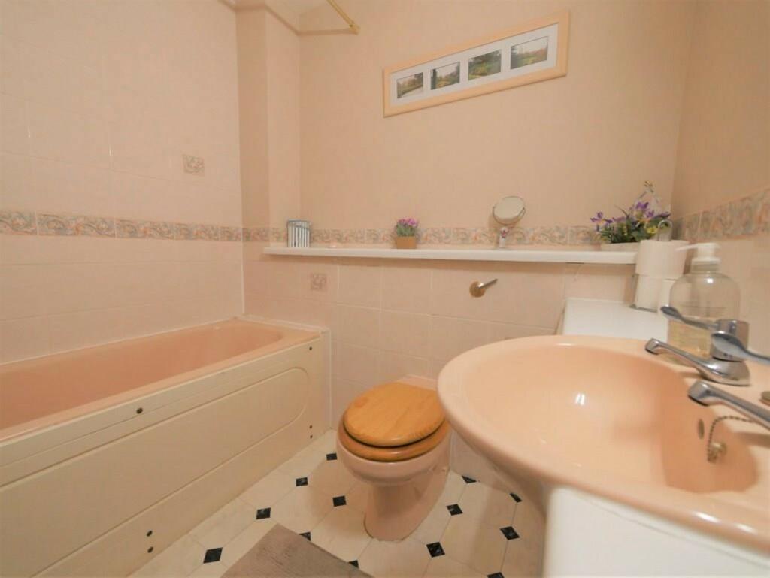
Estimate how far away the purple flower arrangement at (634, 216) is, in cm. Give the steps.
Opposite edges: (598, 238), (658, 199)
Actual size: about 25.1 cm
Size in the image = sqrt((658 - 598)^2 + (238 - 199)^2) = 72 px
Focal length: about 310 px
Distance from the camera = focal length * actual size / size in the image = 310 * 25.1 / 72 = 108.1 cm
